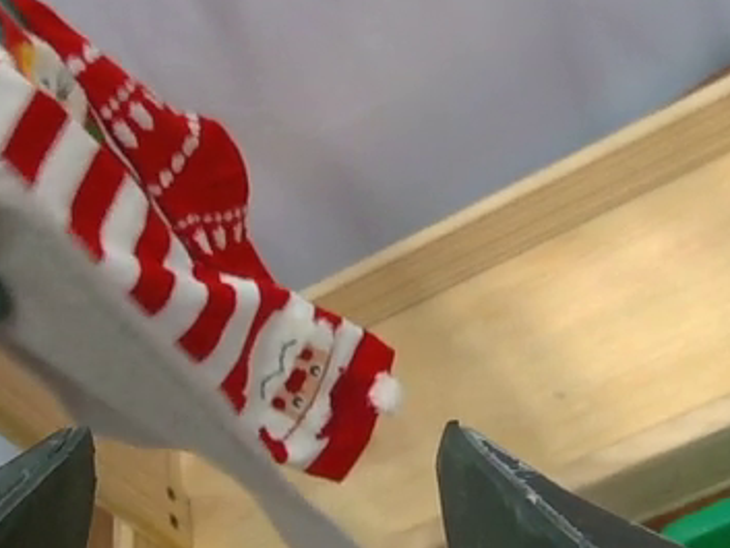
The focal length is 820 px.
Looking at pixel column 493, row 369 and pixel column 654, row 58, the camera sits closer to pixel column 493, row 369.
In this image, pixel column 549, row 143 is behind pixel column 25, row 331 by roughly 50.7 cm.
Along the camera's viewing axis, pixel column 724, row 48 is 68.9 cm out.
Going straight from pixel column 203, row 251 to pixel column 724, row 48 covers 47.4 cm.
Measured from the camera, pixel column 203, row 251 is 43.9 cm away.
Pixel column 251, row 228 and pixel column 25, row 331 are 46.6 cm apart.
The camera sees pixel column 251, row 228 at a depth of 64.2 cm.
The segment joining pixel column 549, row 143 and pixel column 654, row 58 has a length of 9.9 cm.
